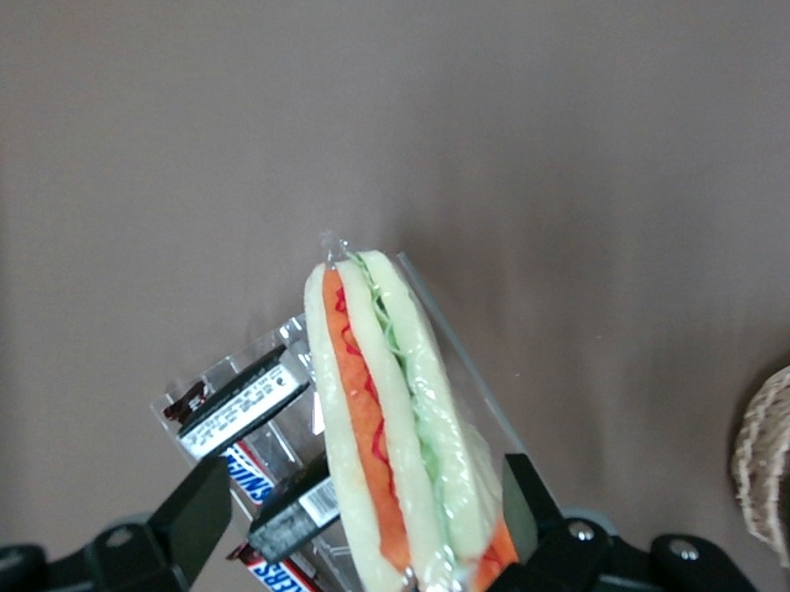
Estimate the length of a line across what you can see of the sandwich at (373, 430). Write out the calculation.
Actual size ≈ 5.3 cm
Endpoints: (326, 442), (456, 411)
Size in the image = √((456 − 326)² + (442 − 411)²) = 134 px
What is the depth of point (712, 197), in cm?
38.5
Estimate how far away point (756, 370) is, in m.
0.400
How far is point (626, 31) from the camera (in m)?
0.373
